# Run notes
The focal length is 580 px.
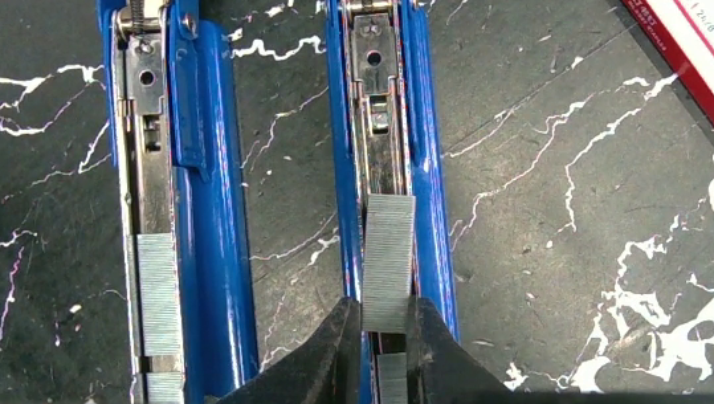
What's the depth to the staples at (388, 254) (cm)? 14.7
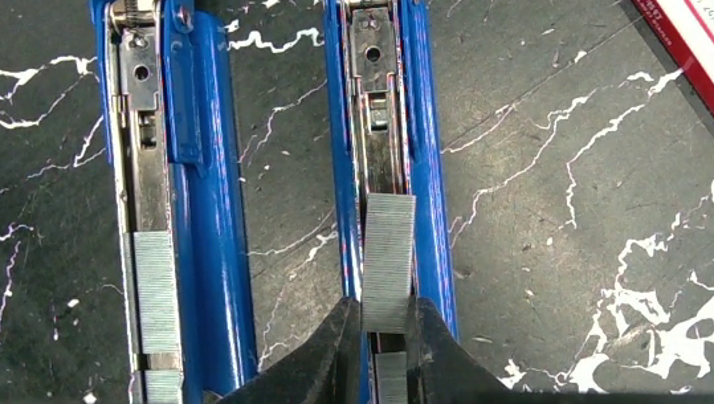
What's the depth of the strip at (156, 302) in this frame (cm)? 16.9
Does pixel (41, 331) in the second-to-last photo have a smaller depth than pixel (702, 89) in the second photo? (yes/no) No
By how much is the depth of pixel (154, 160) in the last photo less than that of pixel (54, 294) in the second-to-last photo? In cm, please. 3.5
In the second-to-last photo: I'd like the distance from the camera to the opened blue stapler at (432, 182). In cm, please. 17.4
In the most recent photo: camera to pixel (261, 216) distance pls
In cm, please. 19.2
